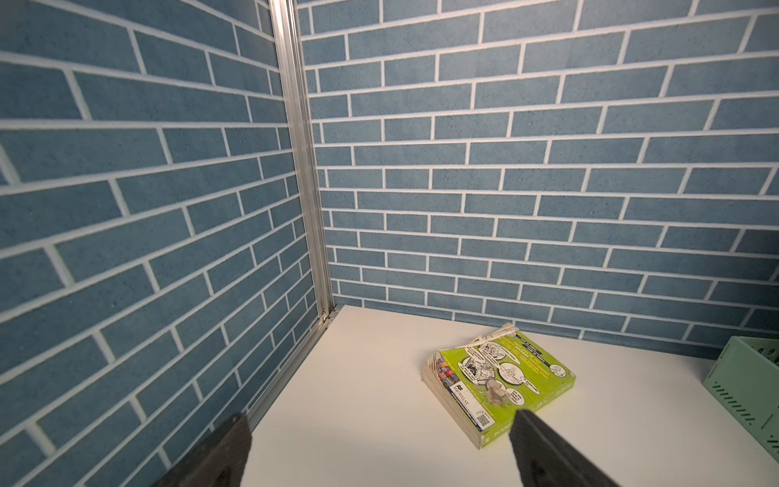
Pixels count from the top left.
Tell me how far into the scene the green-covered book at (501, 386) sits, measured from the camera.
38.8 cm
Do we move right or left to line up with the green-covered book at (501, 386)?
right
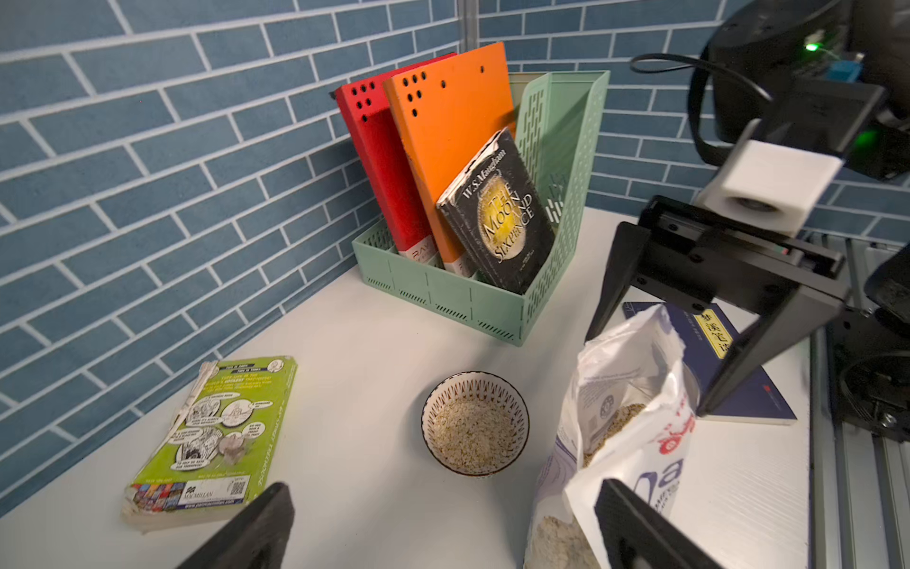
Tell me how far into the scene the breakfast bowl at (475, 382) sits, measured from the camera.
37.7 cm
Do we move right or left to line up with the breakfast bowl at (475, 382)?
right
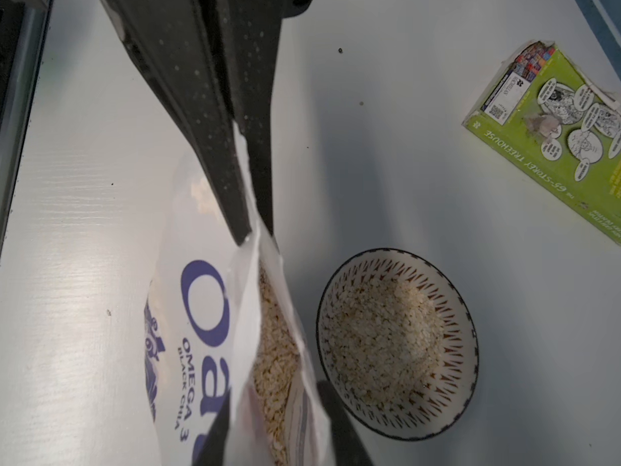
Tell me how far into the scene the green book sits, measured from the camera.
34.9 cm
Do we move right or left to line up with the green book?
right
